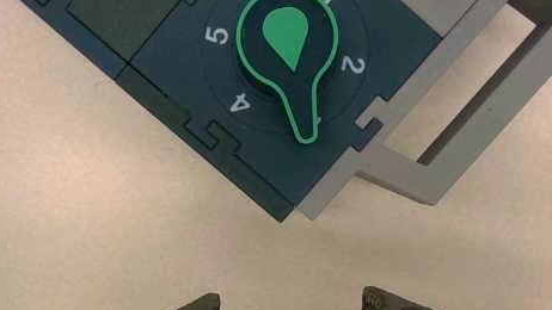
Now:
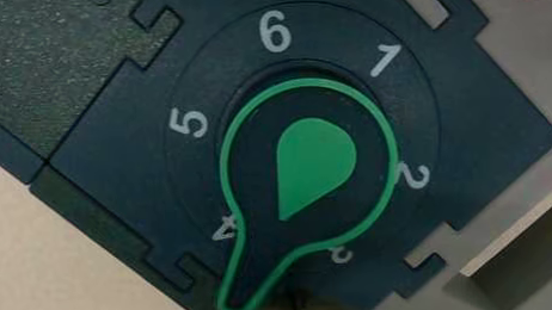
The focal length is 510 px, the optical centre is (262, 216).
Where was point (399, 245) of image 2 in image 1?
[351, 112]
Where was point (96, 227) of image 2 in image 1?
[155, 105]
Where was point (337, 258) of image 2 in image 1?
[310, 121]
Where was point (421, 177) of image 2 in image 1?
[359, 66]
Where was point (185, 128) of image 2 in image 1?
[215, 38]
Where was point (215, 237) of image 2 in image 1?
[232, 109]
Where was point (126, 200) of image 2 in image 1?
[175, 86]
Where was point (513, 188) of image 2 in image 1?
[418, 72]
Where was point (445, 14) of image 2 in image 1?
out of view
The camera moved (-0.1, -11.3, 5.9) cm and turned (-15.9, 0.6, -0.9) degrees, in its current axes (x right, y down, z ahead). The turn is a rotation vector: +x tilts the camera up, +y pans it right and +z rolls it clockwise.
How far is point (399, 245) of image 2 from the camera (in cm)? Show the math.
Match in image 1: (351, 112)
Lens distortion: small
Without the rotation = (351, 112) rotated by (15.9, -0.6, 0.9) degrees = (357, -47)
Shift in y = -47 - 245 = -292 px
Pixels from centre = -47 - 216 = -263 px
Depth = (focal length * move down - pixels from centre * move ahead) / shift = (510 * (-11.3) - (-263) * 5.9) / (-292) = (-5763 - (-1551.7)) / (-292) = -4211.3 / (-292) = 14.4 cm
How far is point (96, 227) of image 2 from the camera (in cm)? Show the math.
Match in image 1: (155, 105)
Lens distortion: small
Without the rotation = (155, 105) rotated by (15.9, -0.6, 0.9) degrees = (141, -60)
Shift in y = -60 - 227 = -287 px
Pixels from centre = -60 - 216 = -276 px
Depth = (focal length * move down - pixels from centre * move ahead) / shift = (510 * (-11.3) - (-276) * 5.9) / (-287) = (-5763 - (-1628.4)) / (-287) = -4134.6 / (-287) = 14.4 cm
